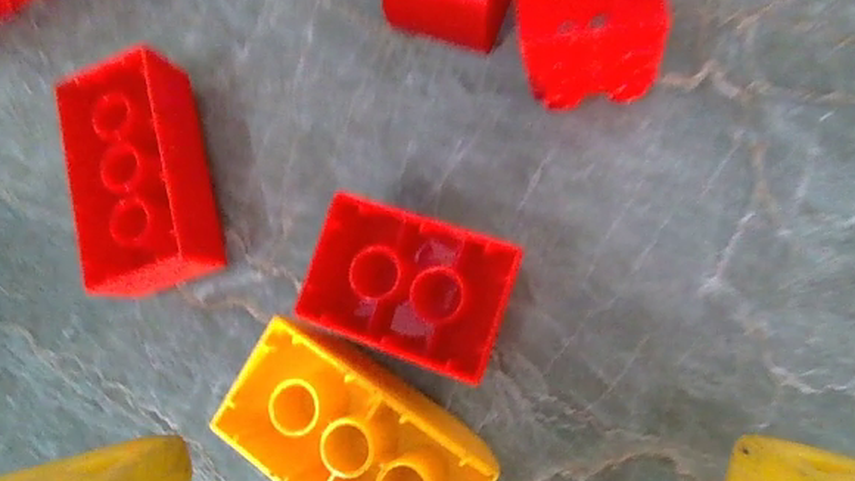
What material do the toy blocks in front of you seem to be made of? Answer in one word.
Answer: Plastic
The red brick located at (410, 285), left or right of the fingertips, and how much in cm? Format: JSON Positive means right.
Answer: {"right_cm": -1.1}
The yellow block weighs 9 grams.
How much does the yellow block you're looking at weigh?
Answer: The yellow block weighs 9 grams.
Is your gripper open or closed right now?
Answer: My gripper is open, with its two fingers far apart.
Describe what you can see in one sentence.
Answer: Several red toy bricks and a yellow one lie on a grey, veined, stone-like surface, with two yellow gripper fingertips at the bottom corners.
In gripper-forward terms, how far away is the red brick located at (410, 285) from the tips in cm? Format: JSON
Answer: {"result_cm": 5.1}
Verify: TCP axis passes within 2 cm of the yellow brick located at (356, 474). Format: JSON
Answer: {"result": false}
